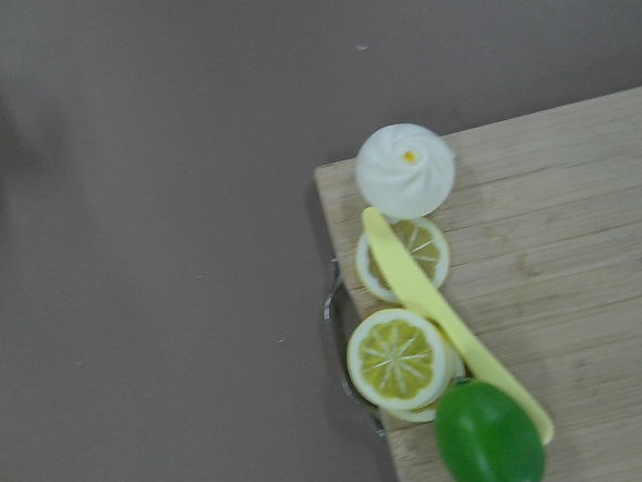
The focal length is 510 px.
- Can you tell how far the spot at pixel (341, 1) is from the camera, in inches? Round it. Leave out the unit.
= 15
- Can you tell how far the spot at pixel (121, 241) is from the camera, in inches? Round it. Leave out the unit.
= 14
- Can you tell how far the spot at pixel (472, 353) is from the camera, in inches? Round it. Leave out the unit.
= 12
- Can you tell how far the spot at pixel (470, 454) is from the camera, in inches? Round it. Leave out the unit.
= 10
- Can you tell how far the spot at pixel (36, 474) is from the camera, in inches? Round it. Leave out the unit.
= 13
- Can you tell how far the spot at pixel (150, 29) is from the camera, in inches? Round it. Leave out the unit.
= 15
